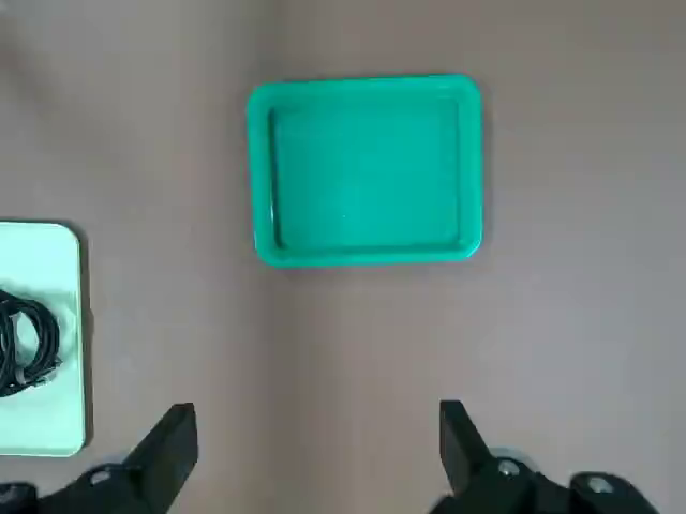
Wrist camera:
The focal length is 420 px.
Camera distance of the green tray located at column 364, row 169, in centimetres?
62.2
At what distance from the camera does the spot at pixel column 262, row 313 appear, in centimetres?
64.8
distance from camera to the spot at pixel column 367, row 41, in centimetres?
60.3
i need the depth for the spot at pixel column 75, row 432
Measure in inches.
26.6
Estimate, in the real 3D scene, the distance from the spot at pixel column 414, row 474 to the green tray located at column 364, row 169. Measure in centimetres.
49.2
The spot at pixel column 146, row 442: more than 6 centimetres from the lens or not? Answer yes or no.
yes
